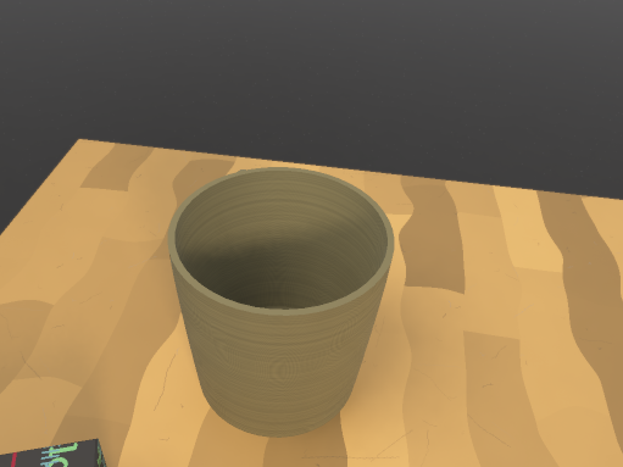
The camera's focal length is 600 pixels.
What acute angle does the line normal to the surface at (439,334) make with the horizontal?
approximately 90°
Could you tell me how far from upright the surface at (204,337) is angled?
approximately 4°
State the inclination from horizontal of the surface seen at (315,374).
approximately 85°
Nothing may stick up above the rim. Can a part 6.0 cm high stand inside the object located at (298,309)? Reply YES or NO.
YES
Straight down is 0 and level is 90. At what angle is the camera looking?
approximately 50°
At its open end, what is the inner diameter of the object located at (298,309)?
approximately 8.6 cm
